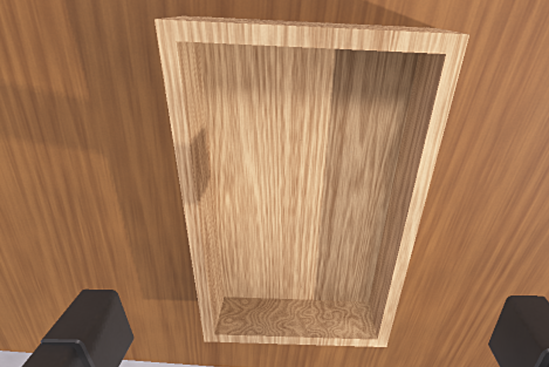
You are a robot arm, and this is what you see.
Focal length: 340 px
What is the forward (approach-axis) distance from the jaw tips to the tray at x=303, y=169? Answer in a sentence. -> Looking down the gripper's axis, the fingertips are behind the tray at x=303, y=169 by 82 mm.
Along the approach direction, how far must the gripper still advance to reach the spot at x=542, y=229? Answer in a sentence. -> The spot at x=542, y=229 lies ahead of the gripper tips, along the gripper axis, by 89 mm.
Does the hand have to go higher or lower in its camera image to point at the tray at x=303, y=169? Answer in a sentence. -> Aiming the end effector at the tray at x=303, y=169 requires, in the camera image, a move up.
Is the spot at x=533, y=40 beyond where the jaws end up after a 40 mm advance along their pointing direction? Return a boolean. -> true
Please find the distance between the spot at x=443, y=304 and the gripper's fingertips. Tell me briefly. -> Distance from the fingertips to the spot at x=443, y=304: 148 mm.
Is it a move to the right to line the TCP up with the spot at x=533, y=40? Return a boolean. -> true
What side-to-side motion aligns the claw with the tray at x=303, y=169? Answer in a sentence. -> I need to move sideways to line up with the tray at x=303, y=169, and the move is 3 mm to the left.
